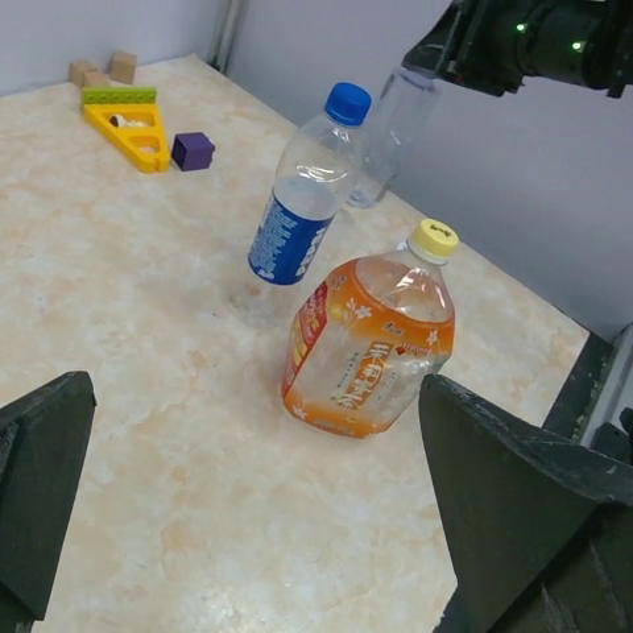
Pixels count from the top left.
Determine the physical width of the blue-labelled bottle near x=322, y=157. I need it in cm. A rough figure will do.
6cm

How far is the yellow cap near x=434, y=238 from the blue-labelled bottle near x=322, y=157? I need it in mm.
106mm

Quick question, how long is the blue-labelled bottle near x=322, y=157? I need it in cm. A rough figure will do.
17cm

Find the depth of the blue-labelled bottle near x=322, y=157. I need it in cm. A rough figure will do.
42cm

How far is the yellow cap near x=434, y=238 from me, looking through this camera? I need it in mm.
378mm

